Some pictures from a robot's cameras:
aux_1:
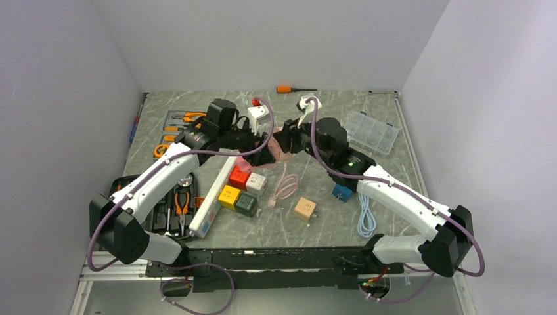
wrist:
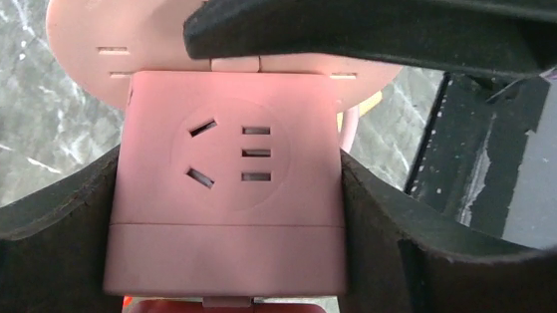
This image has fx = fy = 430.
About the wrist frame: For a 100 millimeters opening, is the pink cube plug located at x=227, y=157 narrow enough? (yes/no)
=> yes
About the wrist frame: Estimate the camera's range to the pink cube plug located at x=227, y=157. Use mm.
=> 112
